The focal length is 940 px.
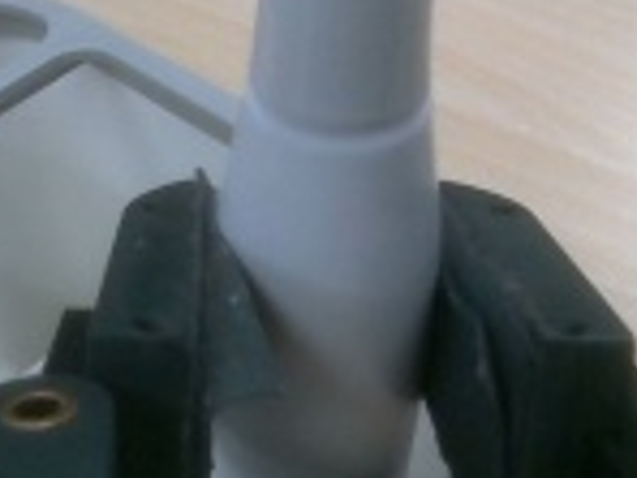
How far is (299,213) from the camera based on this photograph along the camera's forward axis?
85 millimetres

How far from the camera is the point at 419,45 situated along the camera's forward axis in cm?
8.1

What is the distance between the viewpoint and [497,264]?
0.281ft

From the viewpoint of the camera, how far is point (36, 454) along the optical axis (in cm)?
6.3

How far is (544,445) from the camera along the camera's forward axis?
7.6 cm

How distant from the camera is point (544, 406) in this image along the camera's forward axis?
75 millimetres

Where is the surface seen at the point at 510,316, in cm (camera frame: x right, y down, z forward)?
(1.6, 0.6, 7.9)

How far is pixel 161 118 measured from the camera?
17.8 centimetres

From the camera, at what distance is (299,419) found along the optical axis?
0.305 feet

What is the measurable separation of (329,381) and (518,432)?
20 millimetres

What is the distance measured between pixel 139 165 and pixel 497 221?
0.370 feet

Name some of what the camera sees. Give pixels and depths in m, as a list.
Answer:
- grey handle [333, 66]: 0.079 m

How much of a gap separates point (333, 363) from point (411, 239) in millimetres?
14

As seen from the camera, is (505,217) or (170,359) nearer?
(170,359)

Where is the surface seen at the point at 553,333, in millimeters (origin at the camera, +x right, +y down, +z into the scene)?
(18, 7, 74)

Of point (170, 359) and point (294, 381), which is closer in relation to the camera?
point (170, 359)

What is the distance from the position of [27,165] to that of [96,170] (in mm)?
16
